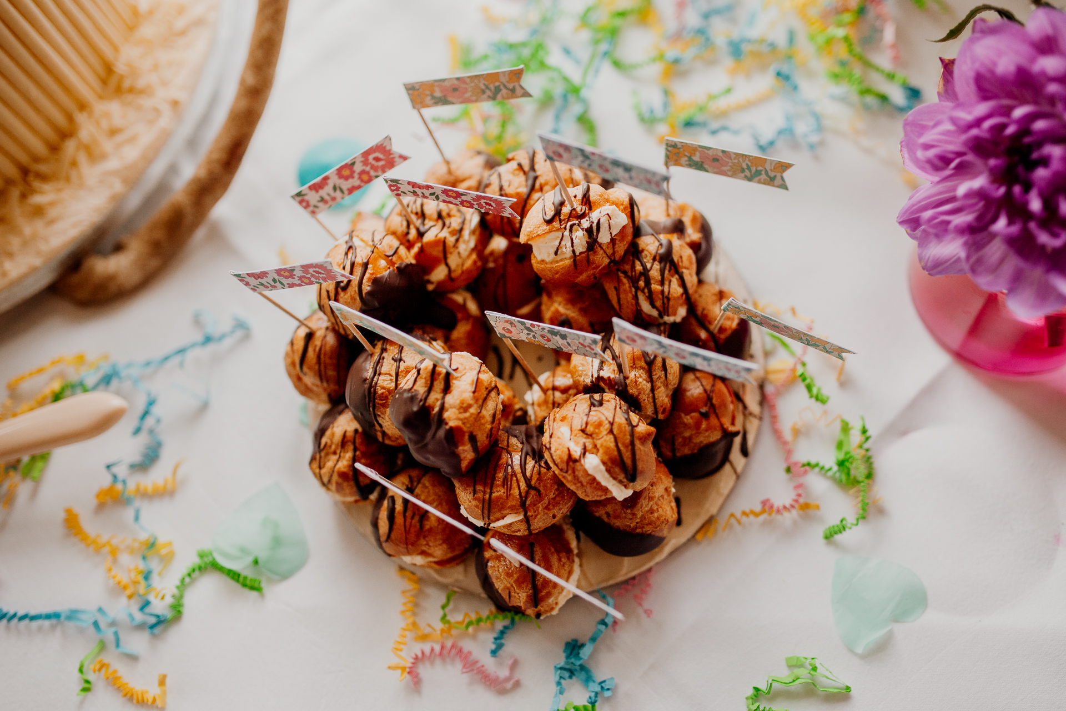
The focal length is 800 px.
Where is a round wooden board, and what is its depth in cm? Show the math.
Pixel: (685, 490)
Edges: (423, 577), (762, 366)
Size in the image = √((762 - 423)² + (577 - 366)²) = 399 px
True size ≈ 19.5 cm
Distance = focal length × true size / size in the image = 800 × 19.5 / 399 = 39.1 cm
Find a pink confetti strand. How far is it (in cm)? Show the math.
Pixel: (466, 667)
Edges: (412, 657), (518, 680)
Size in the image = √((518 - 412)² + (680 - 657)²) = 108 px
True size ≈ 5.3 cm
Distance = focal length × true size / size in the image = 800 × 5.3 / 108 = 39.3 cm
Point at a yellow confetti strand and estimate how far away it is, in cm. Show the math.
Pixel: (748, 514)
Edges: (696, 531), (816, 502)
Size in the image = √((816 - 696)² + (531 - 502)²) = 123 px
True size ≈ 6.2 cm
Distance = focal length × true size / size in the image = 800 × 6.2 / 123 = 40.3 cm
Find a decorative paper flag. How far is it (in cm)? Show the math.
Pixel: (683, 353)
Edges: (614, 329), (757, 369)
Size in the image = √((757 - 614)² + (369 - 329)²) = 148 px
True size ≈ 5.7 cm
Distance = focal length × true size / size in the image = 800 × 5.7 / 148 = 30.8 cm
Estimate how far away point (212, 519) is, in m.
0.433
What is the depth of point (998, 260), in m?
0.284
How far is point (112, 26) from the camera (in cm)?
44.9
